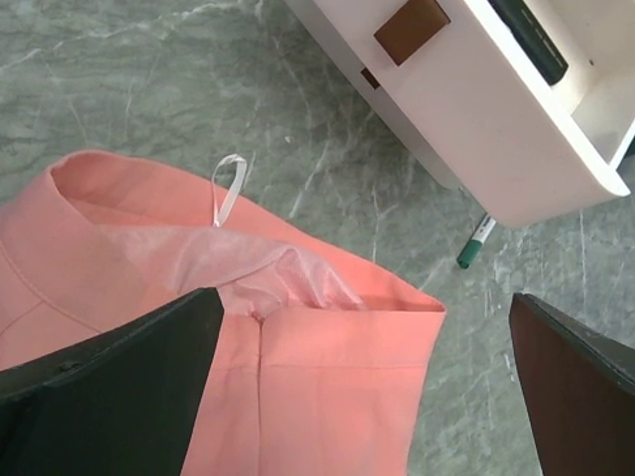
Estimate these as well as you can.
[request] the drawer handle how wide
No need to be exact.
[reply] 0.02 m
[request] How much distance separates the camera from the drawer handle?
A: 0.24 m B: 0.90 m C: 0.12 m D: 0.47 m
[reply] A: 0.24 m
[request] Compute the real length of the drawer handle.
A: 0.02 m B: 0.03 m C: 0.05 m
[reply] B: 0.03 m
